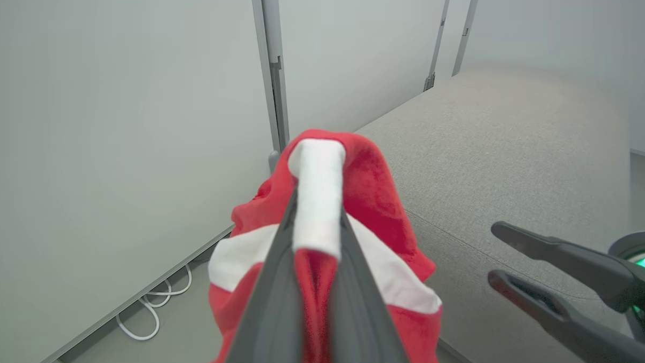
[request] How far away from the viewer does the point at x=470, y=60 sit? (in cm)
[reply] 129.9
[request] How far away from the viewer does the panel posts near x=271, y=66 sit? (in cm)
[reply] 65.6
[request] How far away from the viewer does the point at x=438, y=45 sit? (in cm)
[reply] 137.1
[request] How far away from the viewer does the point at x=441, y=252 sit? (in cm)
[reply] 41.1
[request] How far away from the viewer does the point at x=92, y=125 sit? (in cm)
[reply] 41.8
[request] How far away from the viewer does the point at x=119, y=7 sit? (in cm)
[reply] 38.0
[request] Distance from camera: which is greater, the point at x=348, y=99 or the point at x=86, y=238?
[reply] point at x=348, y=99
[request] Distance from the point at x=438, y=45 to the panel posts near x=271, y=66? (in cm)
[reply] 113.2
